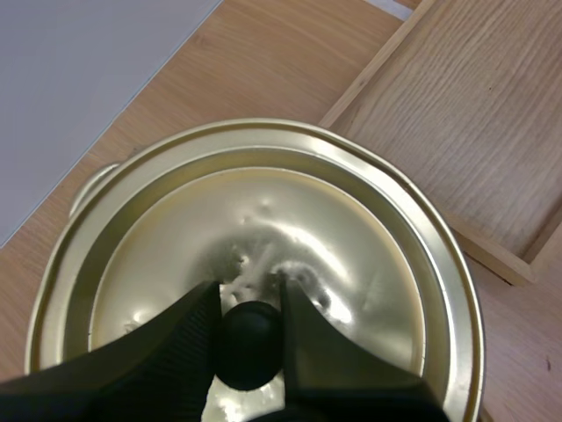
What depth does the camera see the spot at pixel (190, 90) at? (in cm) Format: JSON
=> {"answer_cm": 27.6}
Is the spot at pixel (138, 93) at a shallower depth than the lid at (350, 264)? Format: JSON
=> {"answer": false}
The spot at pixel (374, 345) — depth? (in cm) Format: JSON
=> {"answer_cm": 13.2}
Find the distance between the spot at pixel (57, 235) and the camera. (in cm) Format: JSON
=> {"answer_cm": 26.2}
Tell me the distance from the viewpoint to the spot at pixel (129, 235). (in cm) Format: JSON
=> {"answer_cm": 13.9}
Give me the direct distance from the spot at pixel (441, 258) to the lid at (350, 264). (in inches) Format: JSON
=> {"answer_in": 1.3}
